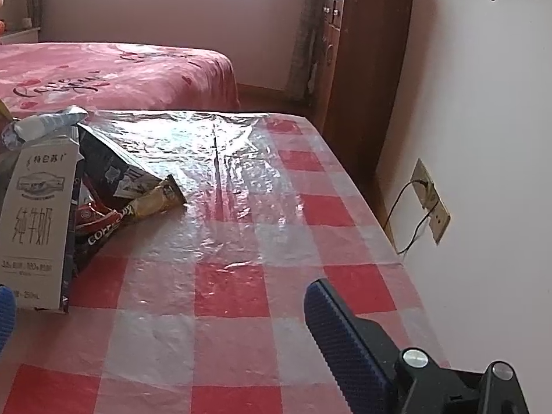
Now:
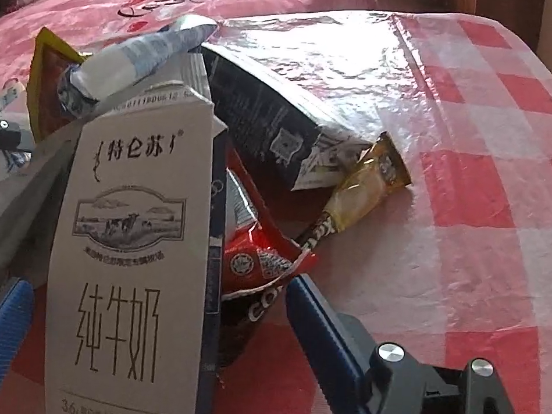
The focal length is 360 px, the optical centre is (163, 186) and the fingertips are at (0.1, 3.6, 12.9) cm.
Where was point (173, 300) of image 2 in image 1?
[57, 214]
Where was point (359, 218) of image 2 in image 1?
[150, 213]
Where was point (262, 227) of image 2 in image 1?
[97, 199]
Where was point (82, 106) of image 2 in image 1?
[15, 143]
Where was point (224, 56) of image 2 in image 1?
[89, 132]
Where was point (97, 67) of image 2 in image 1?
[26, 125]
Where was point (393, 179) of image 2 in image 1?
[173, 197]
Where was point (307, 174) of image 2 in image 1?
[122, 189]
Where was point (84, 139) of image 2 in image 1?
[22, 155]
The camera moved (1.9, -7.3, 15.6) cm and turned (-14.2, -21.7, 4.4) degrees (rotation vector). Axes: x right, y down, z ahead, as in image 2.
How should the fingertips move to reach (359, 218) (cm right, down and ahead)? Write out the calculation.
Same point in image 1: (150, 213)
Lens distortion: noticeable, but triangulation still works here
Without the rotation = (150, 213) rotated by (14.2, 21.7, -4.4) degrees = (291, 116)
Parallax in y = 116 - 218 = -102 px
Pixels from centre = 116 - 186 = -70 px
Depth = (focal length * move down - pixels from centre * move ahead) / parallax = (360 * (-7.3) - (-70) * 15.6) / (-102) = (-2628 - (-1092)) / (-102) = -1536 / (-102) = 15.1 cm
Right of the camera ≈ 9.2 cm
Down from the camera ≈ 1.5 cm
Offset = (right, down, depth) - fingertips = (9.2, 1.5, 15.1) - (0.1, 3.6, 12.9) = (9.1, -2.1, 2.2) cm
Would closing now pinch that exact spot? no
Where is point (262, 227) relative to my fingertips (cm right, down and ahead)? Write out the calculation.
Same point in image 1: (97, 199)
Lens distortion: small
Without the rotation = (97, 199) rotated by (14.2, 21.7, -4.4) degrees = (233, 107)
Parallax in y = 107 - 227 = -120 px
Pixels from centre = 107 - 186 = -79 px
Depth = (focal length * move down - pixels from centre * move ahead) / parallax = (360 * (-7.3) - (-79) * 15.6) / (-120) = (-2628 - (-1232.4)) / (-120) = -1395.6 / (-120) = 11.6 cm
Right of the camera = (x - centre x) * depth / focal length = (262 - 163) * 11.6 / 360 = 3.2 cm
Down from the camera = (y - centre y) * depth / focal length = (227 - 186) * 11.6 / 360 = 1.3 cm
Offset = (right, down, depth) - fingertips = (3.2, 1.3, 11.6) - (0.1, 3.6, 12.9) = (3.1, -2.3, -1.3) cm
Would closing now pinch that exact spot? no
